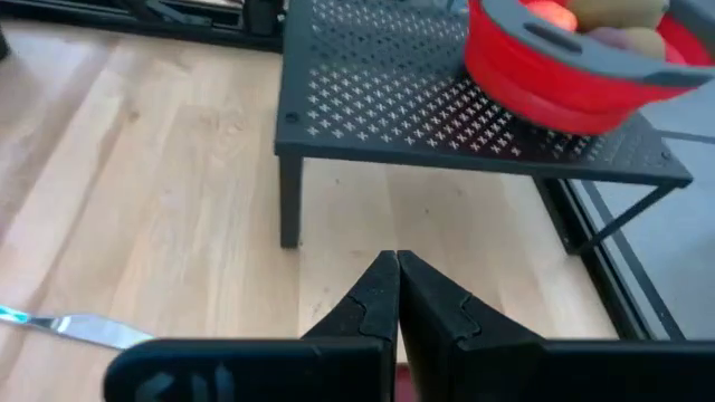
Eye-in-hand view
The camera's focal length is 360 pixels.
Operator: Which is closer to the camera if you compare point [228, 179] and point [273, 298]?
Robot: point [273, 298]
Operator: Which is closer to the camera if you compare point [91, 70] and point [12, 283]?
Robot: point [12, 283]
Operator: Which is closer to the camera if you compare point [619, 243] and point [409, 66]?
Robot: point [409, 66]
Operator: Tell me the distance between the camera and point [25, 365]. Give it in cm. Leave out the unit.
Robot: 24
Operator: Can you estimate how far point [25, 365] is from point [91, 70] in cm? Leave out the unit.
Robot: 33
